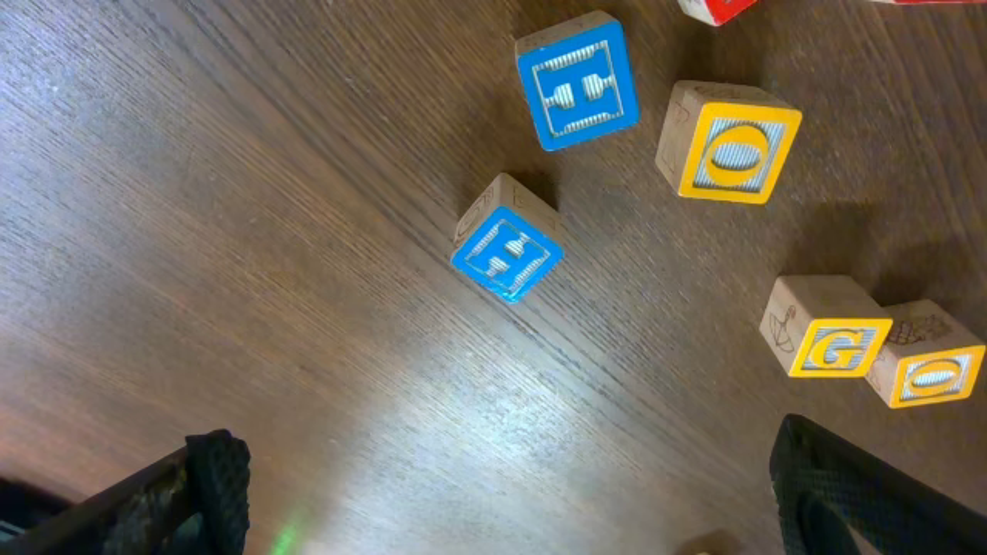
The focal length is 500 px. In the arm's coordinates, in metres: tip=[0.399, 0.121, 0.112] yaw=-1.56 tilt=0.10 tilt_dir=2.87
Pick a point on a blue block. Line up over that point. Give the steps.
Blue block: at (509, 255)
Where the gripper would land: (500, 238)
Gap right in the image ≈ 0.003 m
Gap up in the image ≈ -0.006 m
Image right, in the arm's axes = (cos(yaw), sin(yaw)) = (cos(-1.56), sin(-1.56)) = (0.011, -1.000)
Image up, in the arm's axes = (-sin(yaw), cos(yaw)) = (1.000, 0.011)
Move = gap right × image right + gap up × image up = 0.003 × (0.011, -1.000) + (-0.006) × (1.000, 0.011) = (-0.006, -0.003) m
Target = tip + move = (0.399, 0.121) + (-0.006, -0.003) = (0.393, 0.118) m
Distance to move = √((-0.006)² + (-0.003)²) = 0.007 m
Lined up to begin with (within 0.02 m)? 0.007 < 0.02, so yes
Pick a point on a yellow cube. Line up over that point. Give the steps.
Yellow cube: at (927, 367)
Where the gripper would land: (500, 238)
Gap right in the image ≈ 0.170 m
Gap up in the image ≈ -0.054 m
Image right, in the arm's axes = (cos(yaw), sin(yaw)) = (cos(-1.56), sin(-1.56)) = (0.011, -1.000)
Image up, in the arm's axes = (-sin(yaw), cos(yaw)) = (1.000, 0.011)
Move = gap right × image right + gap up × image up = 0.170 × (0.011, -1.000) + (-0.054) × (1.000, 0.011) = (-0.052, -0.171) m
Target = tip + move = (0.399, 0.121) + (-0.052, -0.171) = (0.347, -0.050) m
Distance to move = √((-0.052)² + (-0.171)²) = 0.179 m
Lined up to begin with (within 0.02 m)? 0.179 ≥ 0.02, so no
